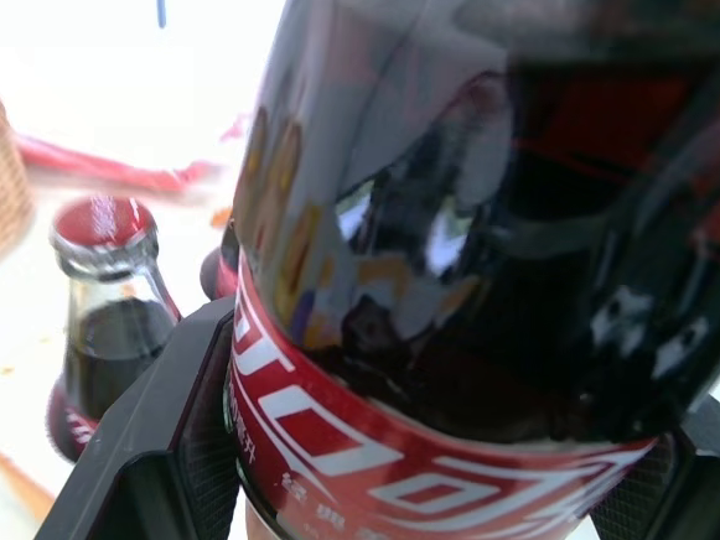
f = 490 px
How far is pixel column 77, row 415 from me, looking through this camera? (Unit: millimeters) That's 173 mm.
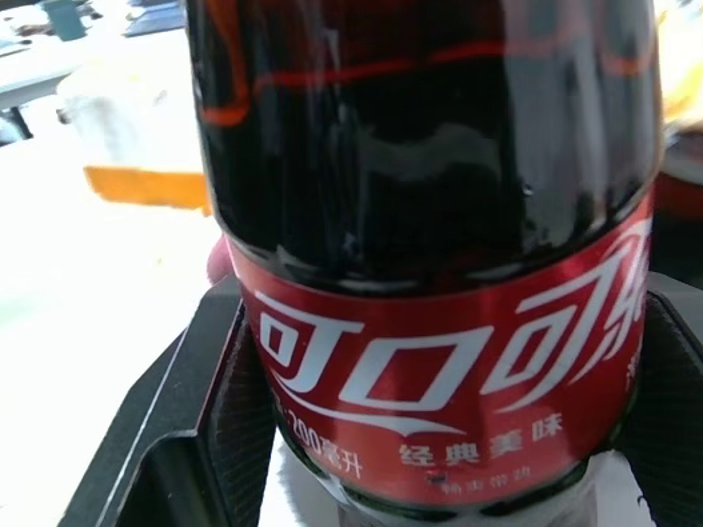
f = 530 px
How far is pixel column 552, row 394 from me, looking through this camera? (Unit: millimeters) That's 57 mm.
